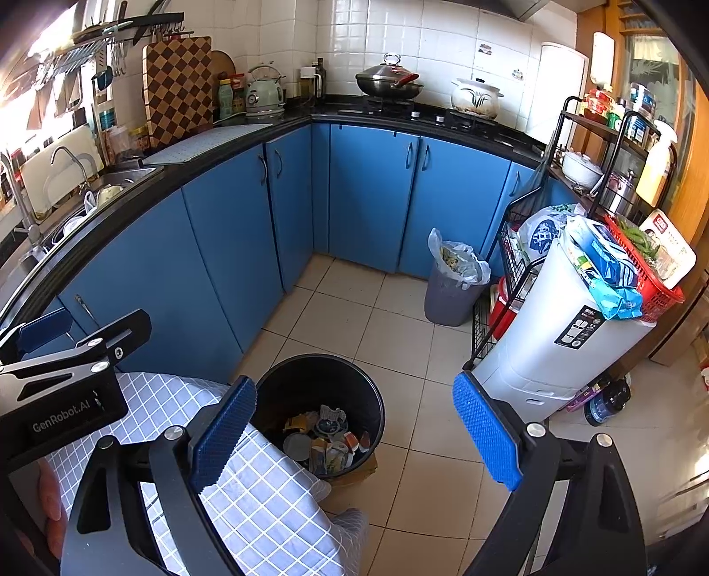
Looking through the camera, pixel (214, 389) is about 362 mm away.
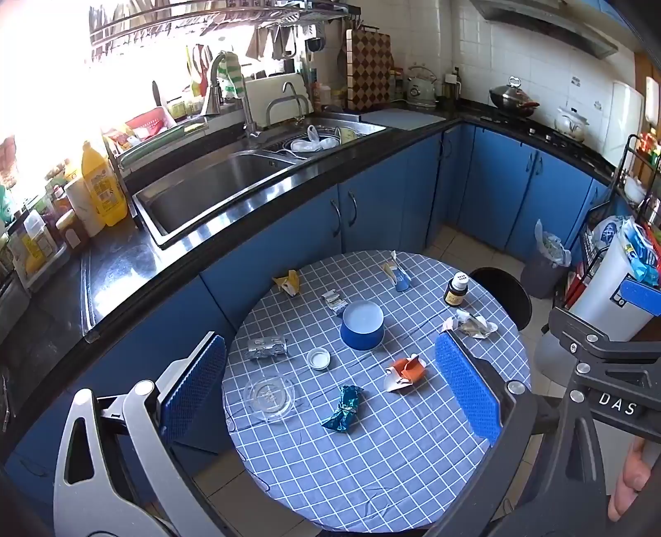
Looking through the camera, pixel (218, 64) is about 472 mm away.
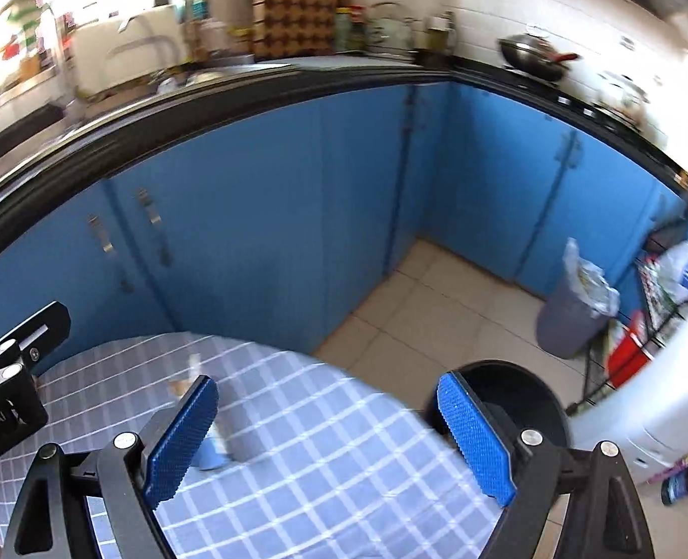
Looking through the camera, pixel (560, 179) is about 846 mm away.
